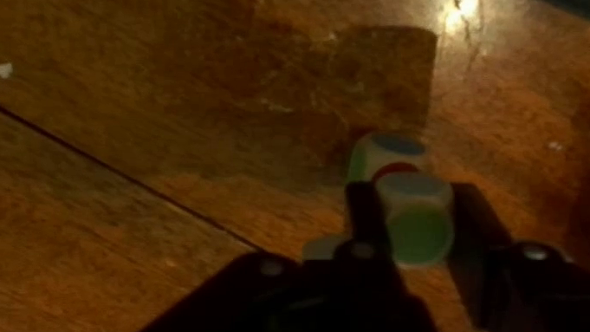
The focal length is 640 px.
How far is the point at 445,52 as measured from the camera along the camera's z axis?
0.182 meters

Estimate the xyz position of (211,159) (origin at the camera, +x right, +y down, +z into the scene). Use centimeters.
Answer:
(-2.5, -0.2, 18.9)

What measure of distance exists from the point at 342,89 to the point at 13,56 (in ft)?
0.297

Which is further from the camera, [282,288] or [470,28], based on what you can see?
[470,28]

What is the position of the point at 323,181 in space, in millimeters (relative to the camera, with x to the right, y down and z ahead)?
(9, 5, 195)

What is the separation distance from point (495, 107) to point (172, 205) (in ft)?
0.334

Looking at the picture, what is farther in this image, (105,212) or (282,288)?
(105,212)

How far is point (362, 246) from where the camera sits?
127 mm

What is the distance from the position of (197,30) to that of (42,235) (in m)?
0.080

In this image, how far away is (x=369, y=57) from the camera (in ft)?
0.591

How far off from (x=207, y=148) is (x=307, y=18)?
0.048 m

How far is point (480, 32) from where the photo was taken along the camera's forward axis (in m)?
0.180

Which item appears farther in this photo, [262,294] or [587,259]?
[587,259]

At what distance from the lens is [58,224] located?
19.3 centimetres

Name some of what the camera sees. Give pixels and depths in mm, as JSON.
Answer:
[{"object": "small rounded block", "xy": [420, 235], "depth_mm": 153}]

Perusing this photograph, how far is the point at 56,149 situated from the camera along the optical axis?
0.183 m

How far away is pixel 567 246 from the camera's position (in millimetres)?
215

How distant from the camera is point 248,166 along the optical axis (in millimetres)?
191
